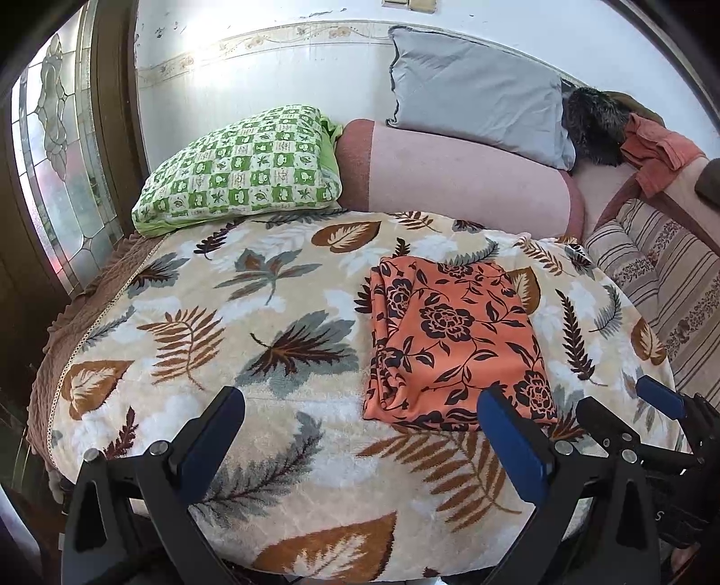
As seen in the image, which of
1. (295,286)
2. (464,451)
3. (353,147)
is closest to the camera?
(464,451)

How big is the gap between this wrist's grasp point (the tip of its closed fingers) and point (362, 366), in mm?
227

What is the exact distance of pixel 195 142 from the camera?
0.55 metres

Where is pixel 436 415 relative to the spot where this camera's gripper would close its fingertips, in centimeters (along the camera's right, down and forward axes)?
(8.1, 7.6, 13.4)

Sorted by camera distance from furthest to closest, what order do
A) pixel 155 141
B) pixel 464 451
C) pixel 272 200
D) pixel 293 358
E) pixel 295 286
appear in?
pixel 155 141
pixel 272 200
pixel 295 286
pixel 293 358
pixel 464 451

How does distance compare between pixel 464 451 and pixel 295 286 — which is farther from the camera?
pixel 295 286

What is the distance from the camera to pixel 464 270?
45.1cm

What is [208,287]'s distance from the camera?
0.44 meters

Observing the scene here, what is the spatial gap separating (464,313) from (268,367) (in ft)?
0.91

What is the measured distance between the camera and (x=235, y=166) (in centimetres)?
51.5

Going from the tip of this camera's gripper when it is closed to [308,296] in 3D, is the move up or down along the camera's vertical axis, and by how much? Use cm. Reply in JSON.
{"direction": "up", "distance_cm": 5.5}

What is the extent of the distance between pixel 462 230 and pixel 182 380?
679mm

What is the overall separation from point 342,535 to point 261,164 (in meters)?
0.66

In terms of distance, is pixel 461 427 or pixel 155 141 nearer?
pixel 461 427

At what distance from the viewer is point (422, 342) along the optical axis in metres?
0.33

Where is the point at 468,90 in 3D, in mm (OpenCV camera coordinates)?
(328, -653, 583)

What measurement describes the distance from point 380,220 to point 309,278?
0.904 ft

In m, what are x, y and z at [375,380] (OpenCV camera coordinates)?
(0.018, 0.080, 0.305)

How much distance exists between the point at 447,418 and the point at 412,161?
0.63m

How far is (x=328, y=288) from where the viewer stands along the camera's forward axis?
1.509ft

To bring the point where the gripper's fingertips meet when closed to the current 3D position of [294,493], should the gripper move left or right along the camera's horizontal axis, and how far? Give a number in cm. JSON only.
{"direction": "left", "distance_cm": 6.5}

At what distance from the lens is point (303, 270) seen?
0.49 meters

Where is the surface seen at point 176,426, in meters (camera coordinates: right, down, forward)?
(-0.216, 0.139, 0.253)

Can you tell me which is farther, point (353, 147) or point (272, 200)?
point (353, 147)

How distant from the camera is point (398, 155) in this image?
0.65 meters

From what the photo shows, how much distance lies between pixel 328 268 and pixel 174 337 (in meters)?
0.29

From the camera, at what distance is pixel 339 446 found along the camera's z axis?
0.27 metres
